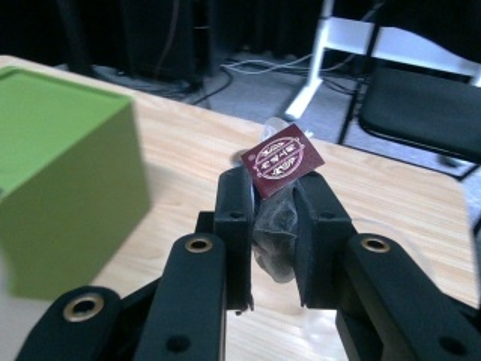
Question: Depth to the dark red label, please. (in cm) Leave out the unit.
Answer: 9.5

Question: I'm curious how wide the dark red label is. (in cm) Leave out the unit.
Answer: 1.9

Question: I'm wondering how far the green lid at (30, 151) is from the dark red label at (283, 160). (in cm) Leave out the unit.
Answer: 18.8

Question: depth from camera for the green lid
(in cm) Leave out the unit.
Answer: 21.1

